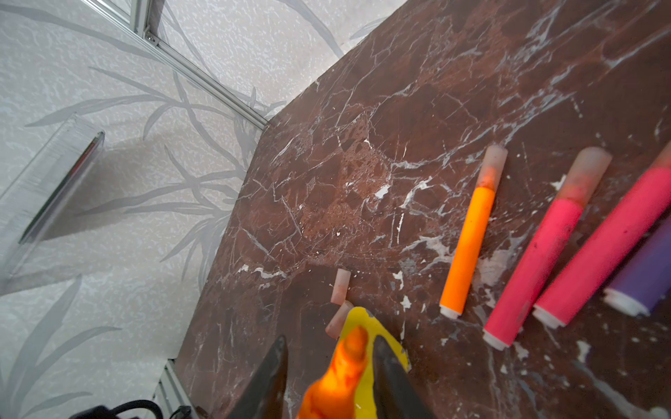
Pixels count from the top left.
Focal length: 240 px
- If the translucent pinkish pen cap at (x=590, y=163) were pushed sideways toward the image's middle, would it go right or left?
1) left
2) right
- 1) left
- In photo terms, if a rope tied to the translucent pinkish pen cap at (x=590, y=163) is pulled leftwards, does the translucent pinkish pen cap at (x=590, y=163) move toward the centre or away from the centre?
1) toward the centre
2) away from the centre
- 1) toward the centre
